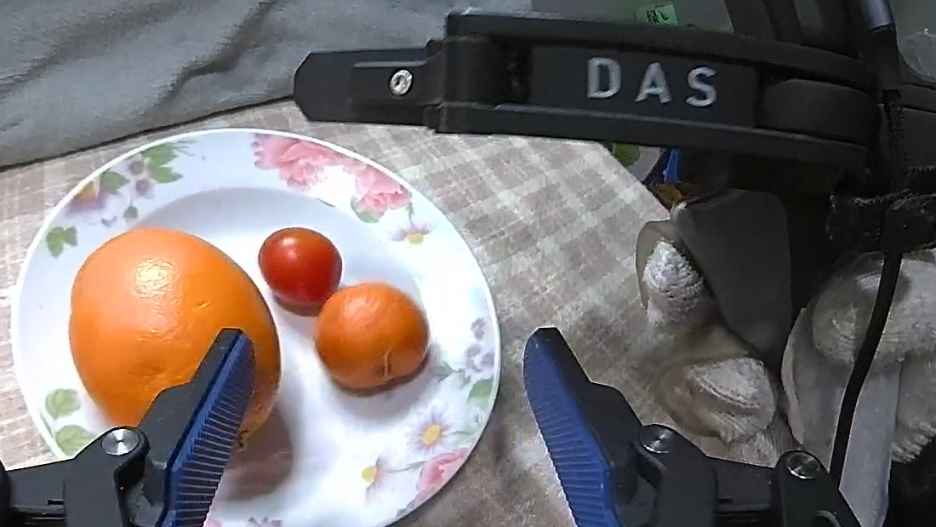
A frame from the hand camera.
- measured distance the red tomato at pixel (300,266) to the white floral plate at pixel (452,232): 69 mm
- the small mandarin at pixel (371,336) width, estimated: 39 mm
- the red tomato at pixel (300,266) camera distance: 189 mm
